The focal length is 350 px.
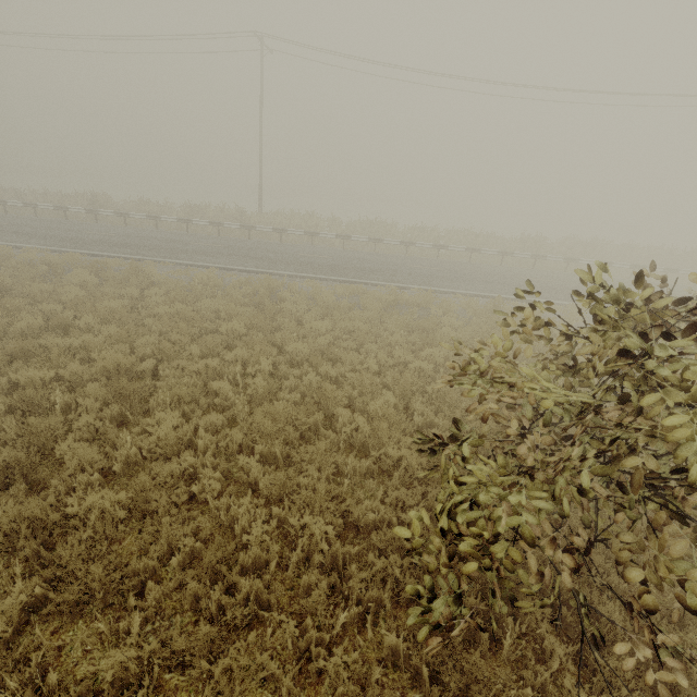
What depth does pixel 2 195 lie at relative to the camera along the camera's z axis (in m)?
27.1

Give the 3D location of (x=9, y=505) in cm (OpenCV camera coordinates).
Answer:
(-395, 183, 406)

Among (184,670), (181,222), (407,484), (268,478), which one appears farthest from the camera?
(181,222)

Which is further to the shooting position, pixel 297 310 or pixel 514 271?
pixel 514 271

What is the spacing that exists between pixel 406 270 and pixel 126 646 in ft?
53.9

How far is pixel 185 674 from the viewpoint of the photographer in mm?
3240

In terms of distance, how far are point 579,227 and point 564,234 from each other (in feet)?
76.4

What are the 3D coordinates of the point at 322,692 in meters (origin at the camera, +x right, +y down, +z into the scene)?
(-0.22, 3.00, 3.05)

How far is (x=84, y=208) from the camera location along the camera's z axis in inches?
865

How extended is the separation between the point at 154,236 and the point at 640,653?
22776 millimetres

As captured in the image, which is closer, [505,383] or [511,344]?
[505,383]

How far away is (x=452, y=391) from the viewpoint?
6.96 m

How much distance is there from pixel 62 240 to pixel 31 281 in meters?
7.62

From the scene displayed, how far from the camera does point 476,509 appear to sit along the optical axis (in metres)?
3.04

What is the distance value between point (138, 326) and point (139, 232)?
13829mm

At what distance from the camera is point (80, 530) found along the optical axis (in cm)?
420

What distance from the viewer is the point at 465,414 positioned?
681 cm

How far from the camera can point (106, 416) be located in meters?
5.88

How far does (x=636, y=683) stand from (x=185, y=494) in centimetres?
525

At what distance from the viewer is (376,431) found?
6023mm

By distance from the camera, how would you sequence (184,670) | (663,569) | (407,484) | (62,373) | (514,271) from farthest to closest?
(514,271), (62,373), (407,484), (184,670), (663,569)

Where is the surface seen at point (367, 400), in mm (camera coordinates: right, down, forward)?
(382, 1037, 6984)
